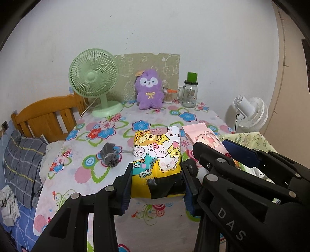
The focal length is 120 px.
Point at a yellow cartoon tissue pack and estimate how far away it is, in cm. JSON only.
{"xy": [157, 155], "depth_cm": 10.8}
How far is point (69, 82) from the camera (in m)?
0.368
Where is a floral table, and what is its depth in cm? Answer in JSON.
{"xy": [81, 174], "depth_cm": 27.3}
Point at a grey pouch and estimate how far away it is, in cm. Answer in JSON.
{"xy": [109, 157], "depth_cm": 28.6}
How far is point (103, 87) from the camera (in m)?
0.425
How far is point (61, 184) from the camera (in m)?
0.234
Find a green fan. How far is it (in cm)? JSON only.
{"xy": [94, 77], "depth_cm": 37.5}
